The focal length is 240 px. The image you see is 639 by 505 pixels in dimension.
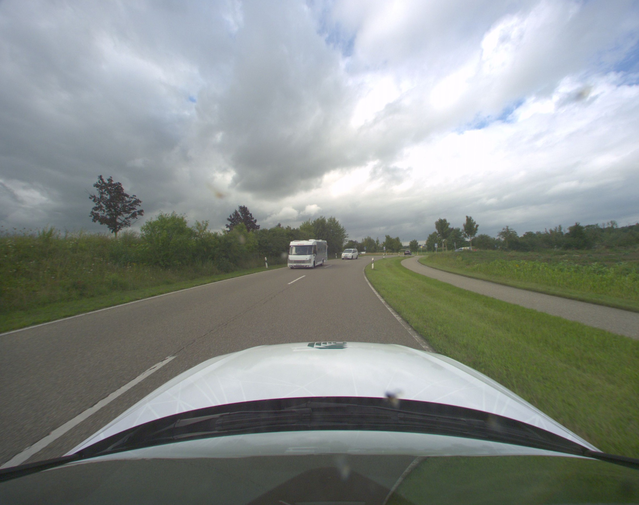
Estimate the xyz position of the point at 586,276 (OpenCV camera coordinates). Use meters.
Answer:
(11.19, 1.08, 10.21)

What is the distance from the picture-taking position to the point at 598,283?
905 centimetres

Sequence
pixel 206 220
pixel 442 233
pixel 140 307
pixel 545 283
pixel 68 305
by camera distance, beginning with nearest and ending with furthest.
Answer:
pixel 140 307, pixel 68 305, pixel 545 283, pixel 206 220, pixel 442 233

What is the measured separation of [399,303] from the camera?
677 cm

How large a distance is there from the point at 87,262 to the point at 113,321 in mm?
7627

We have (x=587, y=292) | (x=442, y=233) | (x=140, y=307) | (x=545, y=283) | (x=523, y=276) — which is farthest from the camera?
(x=442, y=233)

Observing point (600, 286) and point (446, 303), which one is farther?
point (600, 286)

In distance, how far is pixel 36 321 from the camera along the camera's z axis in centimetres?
512

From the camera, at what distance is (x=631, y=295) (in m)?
7.21

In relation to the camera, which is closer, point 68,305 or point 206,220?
point 68,305

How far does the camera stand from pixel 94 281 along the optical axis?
8646 mm

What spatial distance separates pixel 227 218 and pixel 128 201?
1995 centimetres

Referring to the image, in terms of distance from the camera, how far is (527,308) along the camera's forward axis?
6.16 meters

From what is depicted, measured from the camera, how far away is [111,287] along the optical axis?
938 centimetres

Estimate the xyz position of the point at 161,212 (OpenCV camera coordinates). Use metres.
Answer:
(-9.61, -2.24, 14.13)

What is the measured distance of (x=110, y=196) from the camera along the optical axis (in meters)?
17.2

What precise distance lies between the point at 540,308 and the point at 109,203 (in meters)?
23.2

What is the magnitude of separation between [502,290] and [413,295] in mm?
4177

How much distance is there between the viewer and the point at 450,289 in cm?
956

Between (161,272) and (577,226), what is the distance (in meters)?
75.3

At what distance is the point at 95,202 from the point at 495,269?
27.4 meters

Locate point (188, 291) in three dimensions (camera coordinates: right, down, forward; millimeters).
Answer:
(-5108, 1519, 9030)

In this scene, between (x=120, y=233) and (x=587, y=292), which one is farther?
(x=120, y=233)
